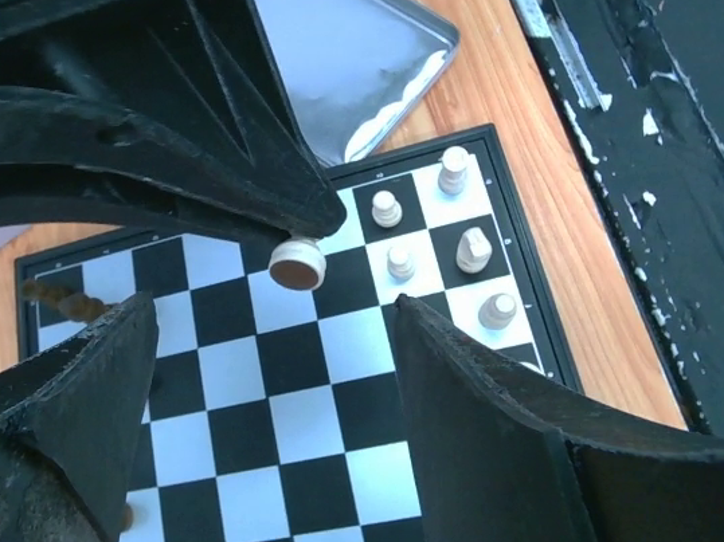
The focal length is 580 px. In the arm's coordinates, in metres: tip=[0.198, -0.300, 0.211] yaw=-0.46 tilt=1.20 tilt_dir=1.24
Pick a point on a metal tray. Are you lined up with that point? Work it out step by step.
Metal tray: pixel (363, 46)
Spot straight below the gripper: (378, 364)
Offset right in the image ≈ -0.005 m
Offset up in the image ≈ 0.208 m
Image right, in the arm's axes = (cos(yaw), sin(yaw)) = (cos(-0.46), sin(-0.46)) = (0.896, -0.444)
Image up, in the arm's axes = (-sin(yaw), cos(yaw)) = (0.444, 0.896)
Move = offset right × image right + offset up × image up = -0.005 × (0.896, -0.444) + 0.208 × (0.444, 0.896) = (0.088, 0.189) m
Target = tip + move = (0.198, -0.300) + (0.088, 0.189) = (0.286, -0.111) m
Distance to move = √(0.088² + 0.189²) = 0.208 m
Lined up (within 0.02 m)? 0.208 ≥ 0.02, so no
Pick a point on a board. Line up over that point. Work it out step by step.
Board: pixel (272, 475)
Spot straight below the gripper: (378, 364)
Offset right in the image ≈ -0.057 m
Offset up in the image ≈ -0.057 m
Image right, in the arm's axes = (cos(yaw), sin(yaw)) = (cos(-0.46), sin(-0.46)) = (0.896, -0.444)
Image up, in the arm's axes = (-sin(yaw), cos(yaw)) = (0.444, 0.896)
Move = offset right × image right + offset up × image up = -0.057 × (0.896, -0.444) + (-0.057) × (0.444, 0.896) = (-0.076, -0.026) m
Target = tip + move = (0.198, -0.300) + (-0.076, -0.026) = (0.122, -0.326) m
Distance to move = √((-0.076)² + (-0.026)²) = 0.080 m
Already lined up (within 0.02 m)? 0.080 ≥ 0.02, so no
